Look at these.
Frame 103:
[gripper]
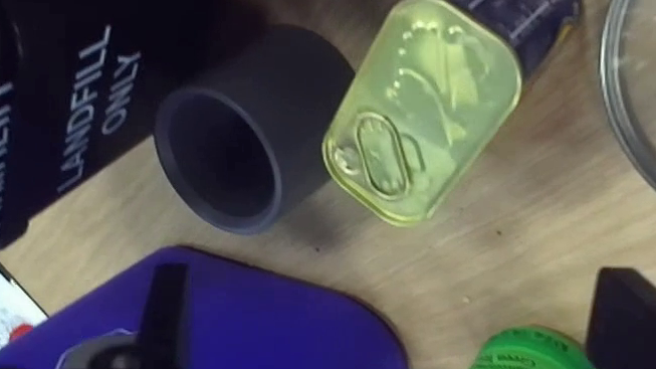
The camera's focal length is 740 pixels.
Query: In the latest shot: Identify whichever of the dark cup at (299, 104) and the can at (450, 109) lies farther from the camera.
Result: the dark cup
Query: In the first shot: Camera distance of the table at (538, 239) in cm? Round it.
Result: 38cm
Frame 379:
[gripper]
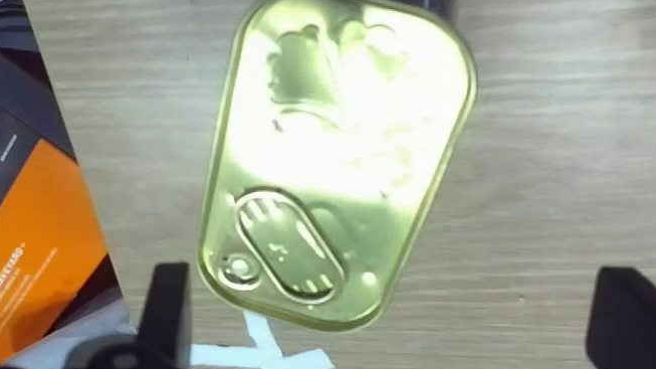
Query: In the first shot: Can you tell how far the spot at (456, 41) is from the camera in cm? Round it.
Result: 27cm
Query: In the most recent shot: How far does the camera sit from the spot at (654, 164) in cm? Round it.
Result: 25cm
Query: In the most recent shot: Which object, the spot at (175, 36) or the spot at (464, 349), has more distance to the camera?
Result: the spot at (464, 349)
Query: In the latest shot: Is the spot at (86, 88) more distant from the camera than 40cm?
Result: no
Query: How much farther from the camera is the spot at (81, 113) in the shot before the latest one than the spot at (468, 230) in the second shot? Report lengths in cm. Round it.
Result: 9cm
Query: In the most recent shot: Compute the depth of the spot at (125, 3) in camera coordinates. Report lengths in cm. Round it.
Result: 24cm
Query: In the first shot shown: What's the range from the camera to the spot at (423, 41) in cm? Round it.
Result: 27cm
